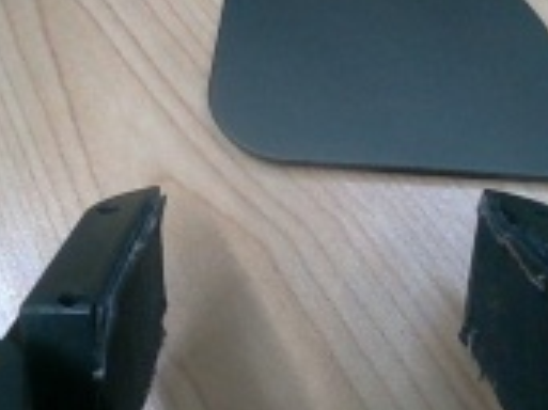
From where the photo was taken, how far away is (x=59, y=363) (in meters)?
0.069

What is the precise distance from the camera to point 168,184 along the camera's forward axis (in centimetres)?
12.6

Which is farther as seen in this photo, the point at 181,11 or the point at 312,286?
the point at 181,11

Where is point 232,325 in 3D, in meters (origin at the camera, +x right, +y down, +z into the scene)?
(-0.007, 0.020, 0.113)

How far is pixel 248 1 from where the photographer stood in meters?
0.144

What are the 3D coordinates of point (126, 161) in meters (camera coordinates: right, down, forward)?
(-0.027, -0.008, 0.129)

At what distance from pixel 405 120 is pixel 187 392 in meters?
0.062

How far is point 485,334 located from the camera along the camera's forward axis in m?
0.095

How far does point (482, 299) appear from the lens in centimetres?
9.2

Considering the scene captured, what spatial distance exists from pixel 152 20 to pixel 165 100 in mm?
21

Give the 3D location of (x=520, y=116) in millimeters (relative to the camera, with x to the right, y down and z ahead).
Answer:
(44, -16, 127)

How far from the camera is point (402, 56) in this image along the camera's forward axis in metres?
0.135

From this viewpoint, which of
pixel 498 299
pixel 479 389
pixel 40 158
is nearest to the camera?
pixel 498 299

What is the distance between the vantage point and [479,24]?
138mm

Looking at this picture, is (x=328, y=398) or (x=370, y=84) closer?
(x=328, y=398)

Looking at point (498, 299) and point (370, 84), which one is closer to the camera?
point (498, 299)

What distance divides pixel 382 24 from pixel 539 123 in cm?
3.6

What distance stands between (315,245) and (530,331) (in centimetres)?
4.6

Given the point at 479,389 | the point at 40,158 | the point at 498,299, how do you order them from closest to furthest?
the point at 498,299 < the point at 479,389 < the point at 40,158

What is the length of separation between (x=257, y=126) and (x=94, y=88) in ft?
0.113

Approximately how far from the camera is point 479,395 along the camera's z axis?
106mm

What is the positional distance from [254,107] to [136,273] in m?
0.059

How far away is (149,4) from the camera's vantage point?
0.479ft
